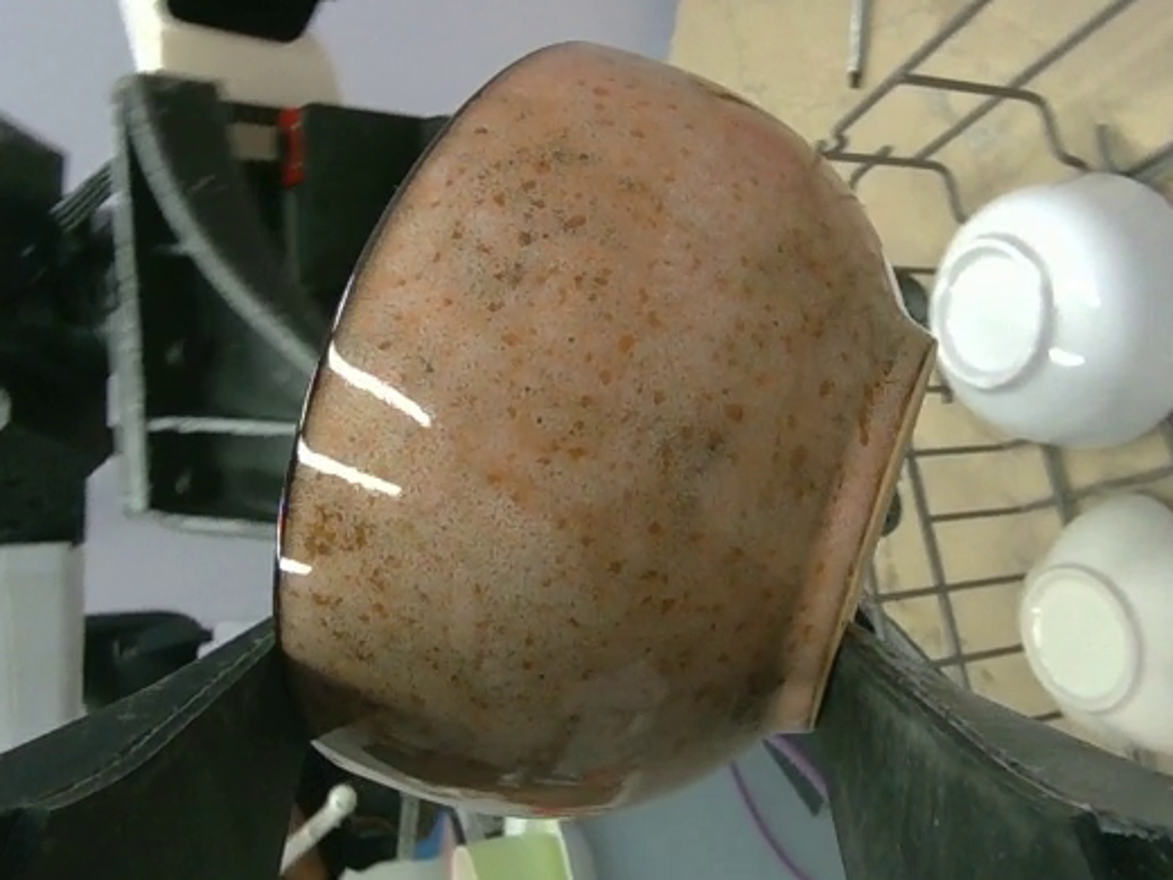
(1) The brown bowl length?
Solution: Approximately 3.9 inches
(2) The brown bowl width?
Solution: Approximately 2.8 inches
